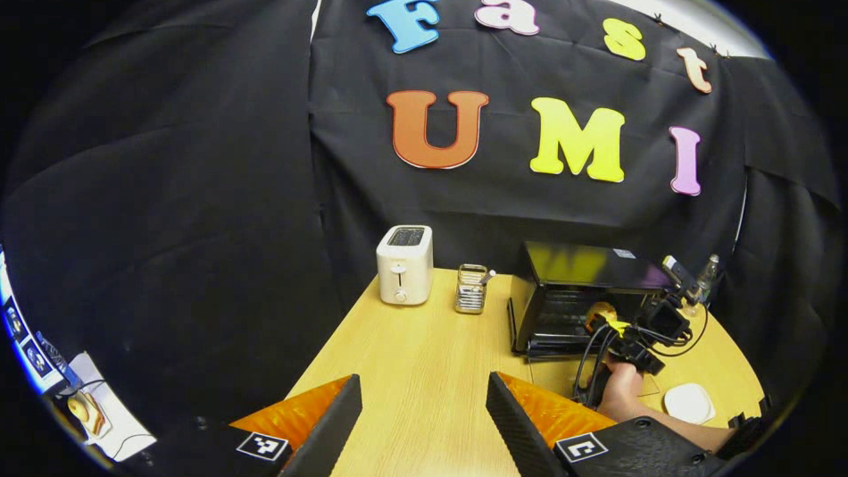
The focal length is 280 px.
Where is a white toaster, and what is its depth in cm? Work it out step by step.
Position in the image: (408, 241)
Edges: (378, 265), (432, 265)
Size in the image = 432 − 378 = 54 px
True size ≈ 12.3 cm
Distance from the camera = focal length × true size ÷ size in the image = 280 × 12.3 ÷ 54 = 63.8 cm
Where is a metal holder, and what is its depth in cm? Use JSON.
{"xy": [475, 275], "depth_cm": 68.0}
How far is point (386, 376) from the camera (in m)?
0.454
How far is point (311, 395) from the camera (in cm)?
11.4
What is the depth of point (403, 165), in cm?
82.8
